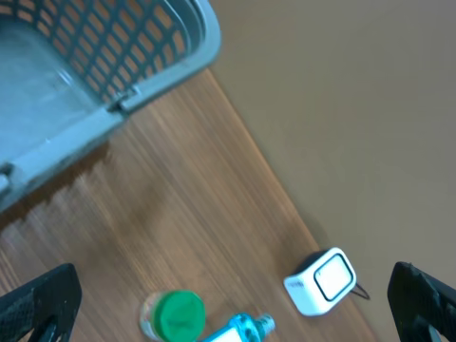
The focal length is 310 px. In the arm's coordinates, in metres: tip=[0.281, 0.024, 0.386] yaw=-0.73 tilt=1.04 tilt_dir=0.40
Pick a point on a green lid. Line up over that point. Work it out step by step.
Green lid: pixel (180, 313)
Going straight down, the gripper lands at: (48, 304)
Error right in the image ≈ 0.144 m
Error up in the image ≈ -0.008 m
Image right, in the arm's axes = (cos(yaw), sin(yaw)) = (cos(-0.73), sin(-0.73)) = (0.745, -0.667)
Image up, in the arm's axes = (-sin(yaw), cos(yaw)) = (0.667, 0.745)
Move = error right × image right + error up × image up = 0.144 × (0.745, -0.667) + (-0.008) × (0.667, 0.745) = (0.102, -0.102) m
Goal = tip + move = (0.281, 0.024) + (0.102, -0.102) = (0.383, -0.078) m
Length of the move = √(0.102² + (-0.102)²) = 0.144 m
Lined up already (within 0.02 m)? 0.144 ≥ 0.02, so no
